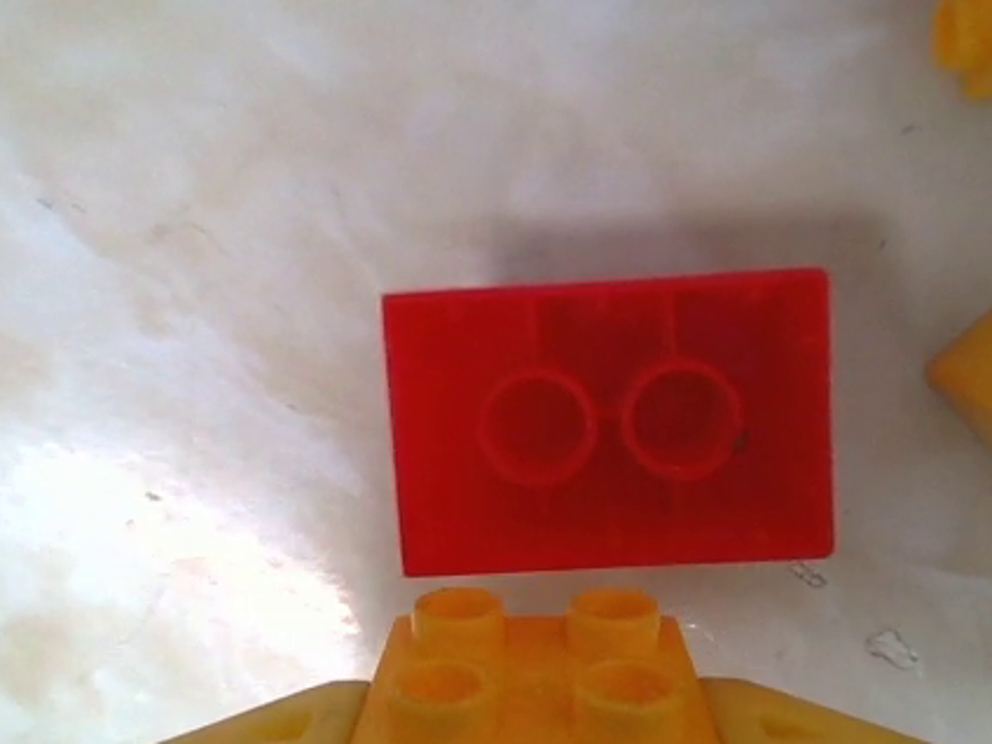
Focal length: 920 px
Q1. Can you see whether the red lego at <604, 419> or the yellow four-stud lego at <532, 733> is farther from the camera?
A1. The red lego

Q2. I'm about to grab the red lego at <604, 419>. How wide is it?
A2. Approx. 3.1 cm

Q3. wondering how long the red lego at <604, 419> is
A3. Approx. 4.7 cm

